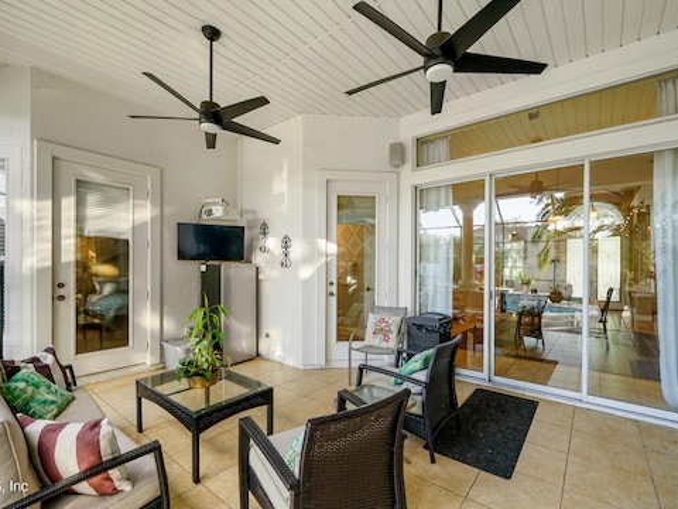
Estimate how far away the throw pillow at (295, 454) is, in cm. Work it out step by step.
Edge pixels: (302, 427), (294, 474)
Physical span ≈ 20.3 cm
Span in pixels = √((302 − 294)² + (474 − 427)²) = 48 px
Focal length ≈ 340 px
Distance from the camera = focal length × physical span ÷ span in pixels = 340 × 20.3 ÷ 48 = 143.8 cm
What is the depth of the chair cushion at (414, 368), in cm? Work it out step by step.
Edge pixels: (392, 382), (431, 358)
Physical span ≈ 32.7 cm
Span in pixels = √((431 − 392)² + (382 − 358)²) = 46 px
Distance from the camera = focal length × physical span ÷ span in pixels = 340 × 32.7 ÷ 46 = 241.7 cm
